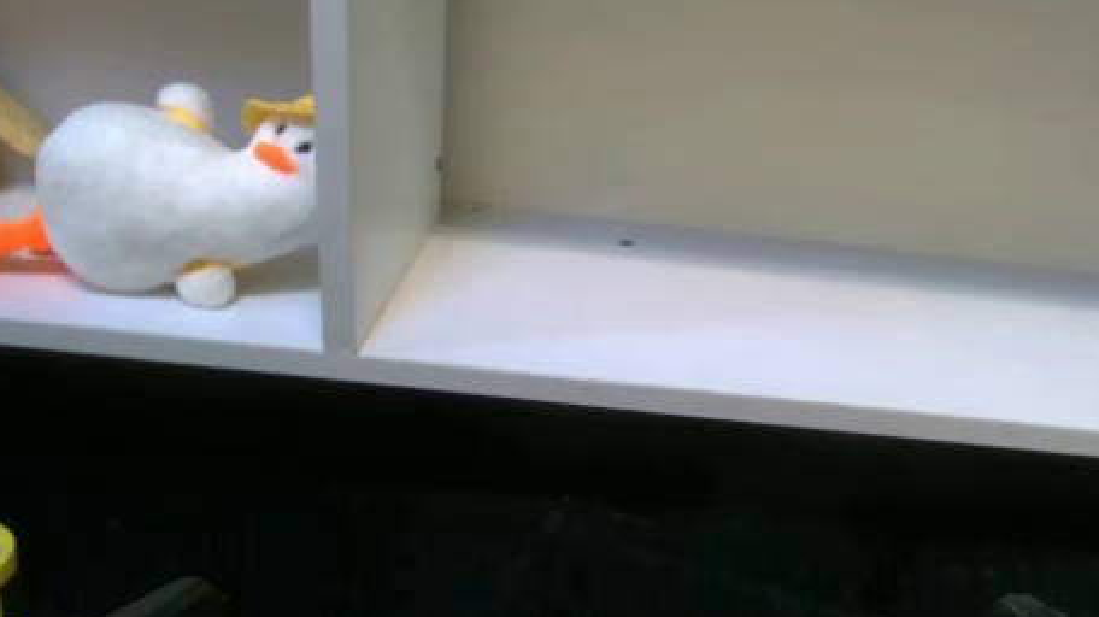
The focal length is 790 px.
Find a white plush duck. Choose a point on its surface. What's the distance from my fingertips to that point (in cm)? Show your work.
Where the fingertips would meet: pixel (605, 599), depth ≈ 9.9 cm
White plush duck: pixel (169, 208), depth ≈ 30.3 cm
Forward = object depth − fingertip depth = 30.3 − 9.9 = 20.4 cm
Right of the fingertips ≈ -16.8 cm
Down from the fingertips ≈ -8.8 cm
Distance = √(forward² + right² + down²) = √(20.4² + (-16.8)² + (-8.8)²) = 27.9 cm
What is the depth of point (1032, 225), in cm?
49.2
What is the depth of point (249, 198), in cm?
30.9
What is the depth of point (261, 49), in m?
0.418
